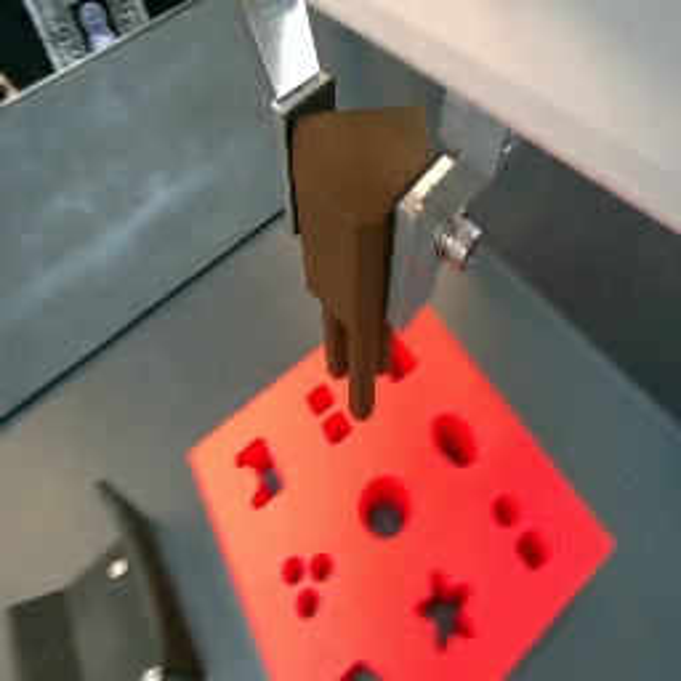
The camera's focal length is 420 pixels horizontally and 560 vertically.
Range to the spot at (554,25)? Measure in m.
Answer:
The depth is 0.06 meters.
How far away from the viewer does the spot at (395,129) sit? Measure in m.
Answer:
Depth: 0.12 meters.
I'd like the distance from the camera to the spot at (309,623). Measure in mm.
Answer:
Roughly 278 millimeters from the viewpoint.
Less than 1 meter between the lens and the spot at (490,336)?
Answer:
Yep.
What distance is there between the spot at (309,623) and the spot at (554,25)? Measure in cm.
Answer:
approx 28 centimeters
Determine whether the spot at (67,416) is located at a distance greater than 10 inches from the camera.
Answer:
Yep.
